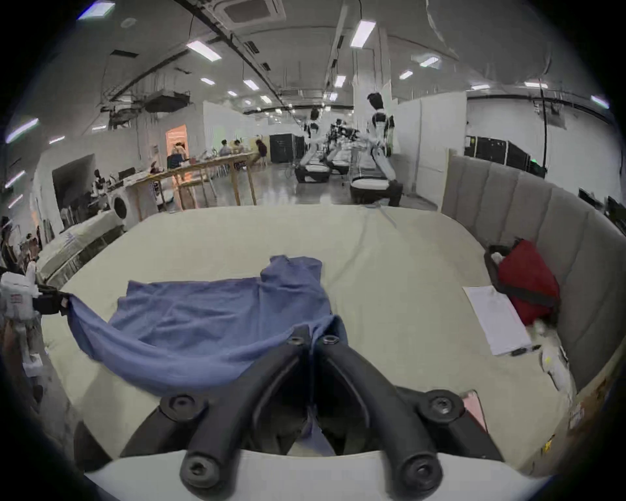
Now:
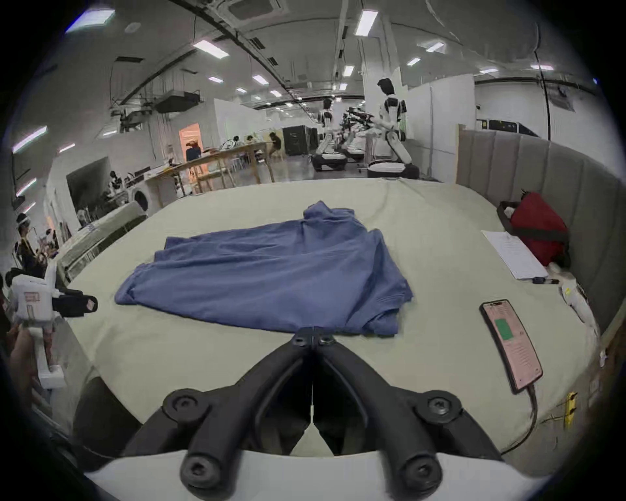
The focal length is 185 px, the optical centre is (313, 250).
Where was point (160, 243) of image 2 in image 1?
[126, 278]
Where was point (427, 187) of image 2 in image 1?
[409, 219]
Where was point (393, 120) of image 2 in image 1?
[380, 135]
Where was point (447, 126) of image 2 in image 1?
[435, 144]
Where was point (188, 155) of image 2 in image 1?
[169, 162]
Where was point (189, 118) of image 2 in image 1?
[177, 119]
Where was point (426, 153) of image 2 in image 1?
[412, 168]
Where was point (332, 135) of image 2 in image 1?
[317, 147]
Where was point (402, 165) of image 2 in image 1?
[386, 183]
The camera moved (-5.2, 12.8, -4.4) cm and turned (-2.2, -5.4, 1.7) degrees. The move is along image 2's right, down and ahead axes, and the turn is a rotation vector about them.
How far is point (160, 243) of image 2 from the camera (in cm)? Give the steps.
Same point in image 1: (126, 278)
Lens distortion: too large to triangulate
Depth ≈ 53.5 cm
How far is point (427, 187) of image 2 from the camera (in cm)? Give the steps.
Same point in image 1: (409, 219)
Lens distortion: too large to triangulate
Depth ≈ 77.5 cm
